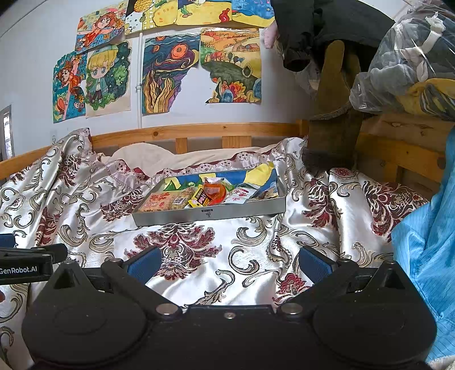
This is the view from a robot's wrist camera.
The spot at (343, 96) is 25.4 cm above the bed.
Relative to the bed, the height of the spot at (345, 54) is 37.3 cm.
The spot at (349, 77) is 31.0 cm above the bed.
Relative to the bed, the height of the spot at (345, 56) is 36.9 cm.
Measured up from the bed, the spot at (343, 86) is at 28.1 cm.
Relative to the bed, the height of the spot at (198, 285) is 0.0 cm.
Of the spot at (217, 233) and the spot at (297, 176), the spot at (297, 176) is higher.
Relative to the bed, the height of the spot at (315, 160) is 8.9 cm.
